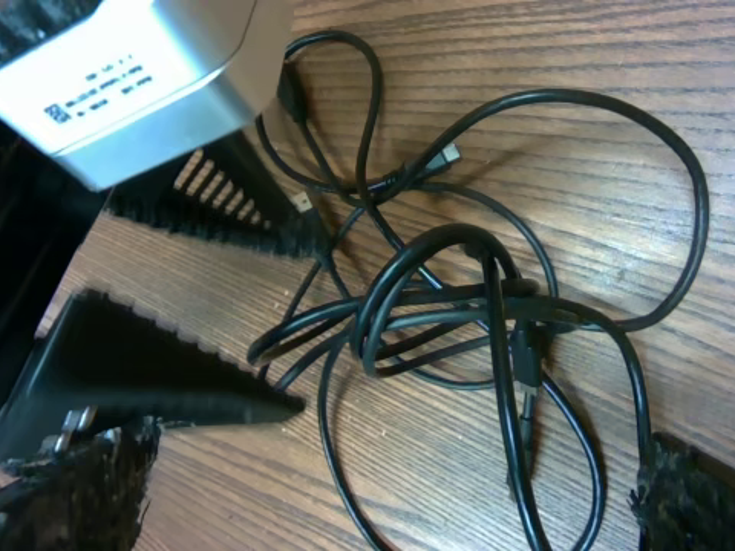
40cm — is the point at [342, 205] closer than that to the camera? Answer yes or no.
Yes.

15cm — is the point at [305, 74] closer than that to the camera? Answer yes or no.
No.

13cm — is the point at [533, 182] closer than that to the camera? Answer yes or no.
No.

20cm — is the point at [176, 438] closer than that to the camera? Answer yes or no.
No.

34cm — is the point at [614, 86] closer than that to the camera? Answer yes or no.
Yes.

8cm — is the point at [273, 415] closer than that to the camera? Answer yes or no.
No.

